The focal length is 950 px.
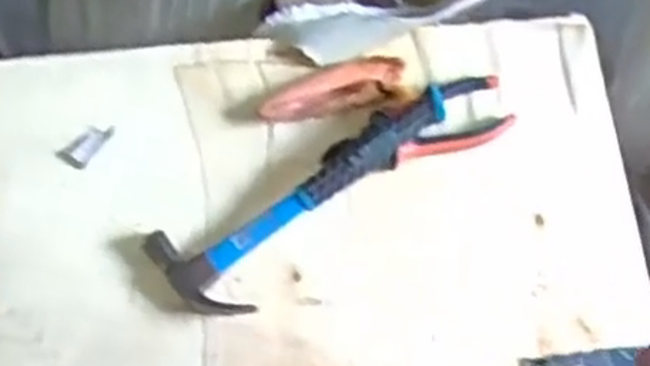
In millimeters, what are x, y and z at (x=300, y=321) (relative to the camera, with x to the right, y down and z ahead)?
(-20, 113, 769)

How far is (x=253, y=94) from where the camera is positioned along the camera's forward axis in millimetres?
836

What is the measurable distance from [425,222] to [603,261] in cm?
15.2

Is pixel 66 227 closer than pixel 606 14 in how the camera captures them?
Yes

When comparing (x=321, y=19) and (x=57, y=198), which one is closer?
(x=57, y=198)

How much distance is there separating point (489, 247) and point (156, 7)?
0.38 metres

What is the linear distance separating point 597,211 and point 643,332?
0.11m

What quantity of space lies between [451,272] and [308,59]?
0.750 feet

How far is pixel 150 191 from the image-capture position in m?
0.81

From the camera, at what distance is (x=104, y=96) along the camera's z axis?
819 millimetres

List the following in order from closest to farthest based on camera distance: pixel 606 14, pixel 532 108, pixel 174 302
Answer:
pixel 174 302, pixel 532 108, pixel 606 14

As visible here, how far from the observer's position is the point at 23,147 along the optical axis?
774 millimetres

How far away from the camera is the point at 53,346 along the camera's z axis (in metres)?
0.75

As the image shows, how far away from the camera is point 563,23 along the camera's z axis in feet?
2.88

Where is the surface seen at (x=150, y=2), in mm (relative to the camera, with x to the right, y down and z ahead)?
(-160, -165, 878)

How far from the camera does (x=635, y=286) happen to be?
786 mm

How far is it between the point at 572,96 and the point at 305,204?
26.3 centimetres

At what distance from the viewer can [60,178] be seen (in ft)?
2.57

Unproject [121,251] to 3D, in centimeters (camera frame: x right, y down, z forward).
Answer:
(-17.0, 5.7, 78.8)

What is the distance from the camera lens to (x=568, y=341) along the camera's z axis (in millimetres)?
772

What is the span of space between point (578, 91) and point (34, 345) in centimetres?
51.5

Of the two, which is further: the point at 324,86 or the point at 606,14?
the point at 606,14

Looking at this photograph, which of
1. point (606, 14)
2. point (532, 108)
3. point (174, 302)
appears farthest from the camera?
point (606, 14)
